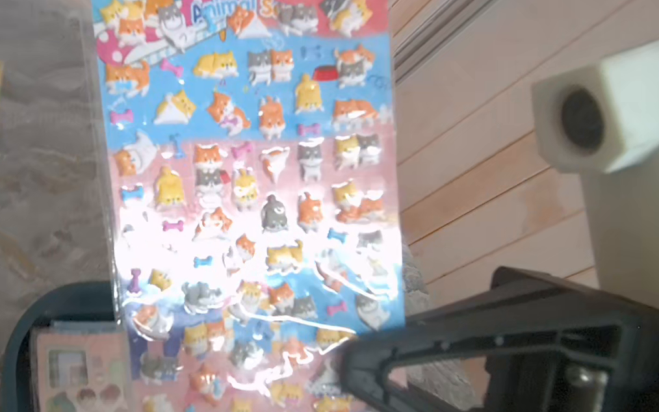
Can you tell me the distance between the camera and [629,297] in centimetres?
16.5

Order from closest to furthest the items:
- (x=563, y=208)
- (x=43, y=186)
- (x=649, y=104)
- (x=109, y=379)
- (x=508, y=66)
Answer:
(x=649, y=104)
(x=109, y=379)
(x=43, y=186)
(x=563, y=208)
(x=508, y=66)

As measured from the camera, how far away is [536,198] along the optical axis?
70.0cm

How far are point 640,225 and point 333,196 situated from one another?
8.7 centimetres

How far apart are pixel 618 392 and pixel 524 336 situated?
0.077ft

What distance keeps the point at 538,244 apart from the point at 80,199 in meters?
0.607

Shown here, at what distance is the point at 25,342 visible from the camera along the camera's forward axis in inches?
8.39

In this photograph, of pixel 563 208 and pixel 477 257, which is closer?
pixel 563 208

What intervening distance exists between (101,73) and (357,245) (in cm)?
9.2

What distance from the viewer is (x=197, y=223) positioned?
0.125 metres

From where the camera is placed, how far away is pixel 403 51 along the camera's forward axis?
0.796 metres

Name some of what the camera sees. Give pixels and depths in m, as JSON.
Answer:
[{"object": "red-and-blue sticker sheet", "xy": [250, 209], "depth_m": 0.132}]

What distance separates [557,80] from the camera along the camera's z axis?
15.6cm

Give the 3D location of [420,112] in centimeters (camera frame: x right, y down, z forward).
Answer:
(13.9, -14.3, 79.4)

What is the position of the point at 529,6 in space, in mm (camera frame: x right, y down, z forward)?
(265, -259, 721)

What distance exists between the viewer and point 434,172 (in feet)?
2.548

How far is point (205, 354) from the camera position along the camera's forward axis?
12.7 cm

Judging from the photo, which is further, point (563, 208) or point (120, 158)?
point (563, 208)
